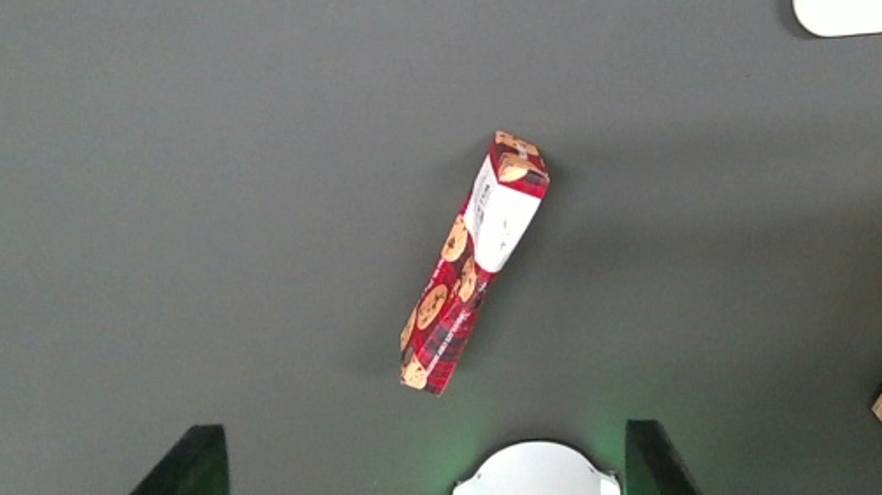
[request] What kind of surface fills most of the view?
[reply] A plain, flat grey surface
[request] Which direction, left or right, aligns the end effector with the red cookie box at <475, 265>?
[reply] Right.
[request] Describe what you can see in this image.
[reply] A long, narrow red package with pictures of cookies on it lies at an angle near the middle of a plain surface. Two dark gripper fingers and a rounded white part show along the bottom edge. Part of a white object with a rounded corner is in the top right, and a small piece of something tan is at the right edge.
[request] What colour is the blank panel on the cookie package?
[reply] The blank panel is white.
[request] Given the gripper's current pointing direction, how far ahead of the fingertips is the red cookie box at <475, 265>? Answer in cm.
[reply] About 40.4 cm.
